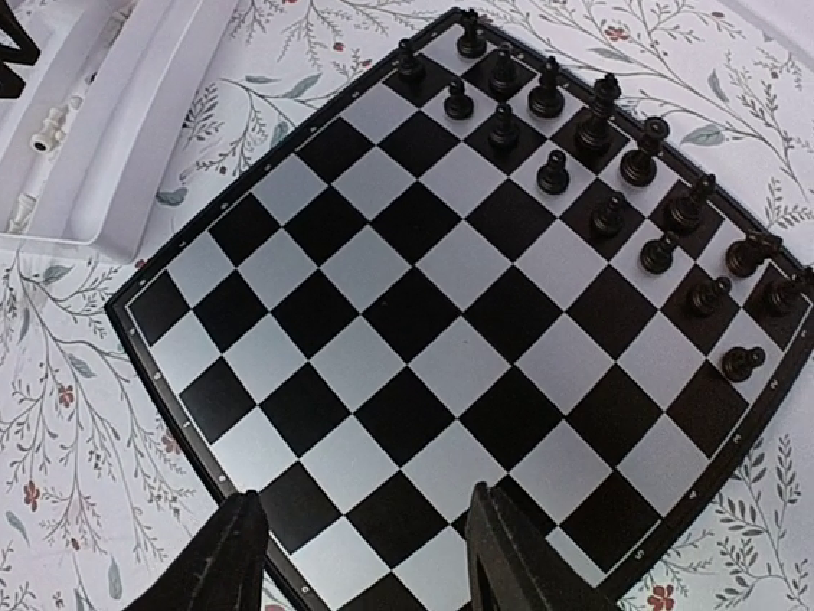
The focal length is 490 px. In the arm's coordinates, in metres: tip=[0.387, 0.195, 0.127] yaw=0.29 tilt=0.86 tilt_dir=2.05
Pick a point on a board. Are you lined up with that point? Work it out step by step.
Board: pixel (388, 326)
Where the gripper would land if lowered vertically: (416, 484)
Offset right in the picture ≈ -0.010 m
Offset up in the picture ≈ 0.069 m
Picture right, in the arm's axes = (cos(yaw), sin(yaw)) = (cos(0.29), sin(0.29)) = (0.958, 0.286)
Picture up, in the arm's axes = (-sin(yaw), cos(yaw)) = (-0.286, 0.958)
Move = offset right × picture right + offset up × picture up = -0.010 × (0.958, 0.286) + 0.069 × (-0.286, 0.958) = (-0.029, 0.063) m
New position = tip + move = (0.387, 0.195) + (-0.029, 0.063) = (0.358, 0.258) m
Distance to move = √((-0.029)² + 0.063²) = 0.069 m
Lined up (within 0.02 m)? 0.069 ≥ 0.02, so no
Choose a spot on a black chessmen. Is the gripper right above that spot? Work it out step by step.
Black chessmen: pixel (637, 164)
Where the gripper would land if lowered vertically: (416, 484)
Offset right in the picture ≈ 0.116 m
Offset up in the picture ≈ 0.129 m
Picture right, in the arm's axes = (cos(yaw), sin(yaw)) = (cos(0.29), sin(0.29)) = (0.958, 0.286)
Picture up, in the arm's axes = (-sin(yaw), cos(yaw)) = (-0.286, 0.958)
Move = offset right × picture right + offset up × picture up = 0.116 × (0.958, 0.286) + 0.129 × (-0.286, 0.958) = (0.074, 0.157) m
New position = tip + move = (0.387, 0.195) + (0.074, 0.157) = (0.461, 0.352) m
Distance to move = √(0.074² + 0.157²) = 0.174 m
Lined up (within 0.02 m)? 0.174 ≥ 0.02, so no
